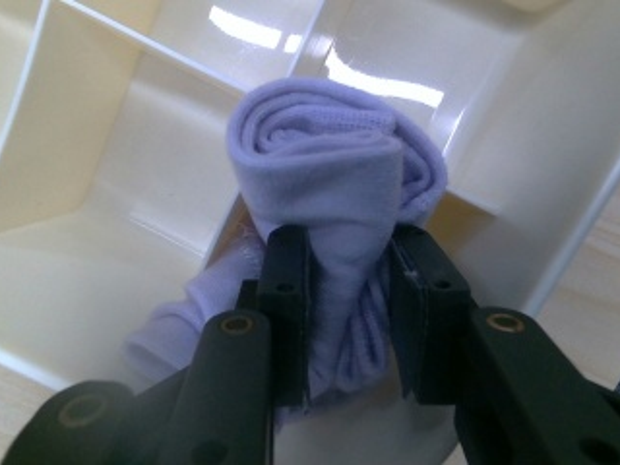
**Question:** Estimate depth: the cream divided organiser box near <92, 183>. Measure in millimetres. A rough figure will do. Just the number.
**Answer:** 150

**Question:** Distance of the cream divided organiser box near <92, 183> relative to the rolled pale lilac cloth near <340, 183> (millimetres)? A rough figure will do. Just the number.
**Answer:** 104

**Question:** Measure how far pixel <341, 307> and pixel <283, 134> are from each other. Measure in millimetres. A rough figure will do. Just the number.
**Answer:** 41

